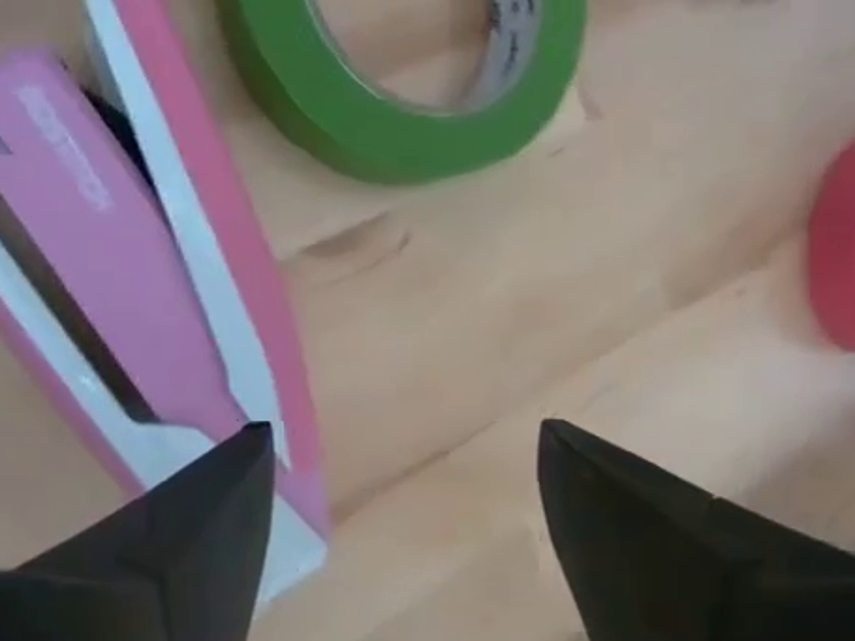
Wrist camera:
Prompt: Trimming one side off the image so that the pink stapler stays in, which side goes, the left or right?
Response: Right.

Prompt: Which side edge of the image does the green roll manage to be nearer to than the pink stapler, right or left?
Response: Right.

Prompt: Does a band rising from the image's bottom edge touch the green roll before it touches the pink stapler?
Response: No.

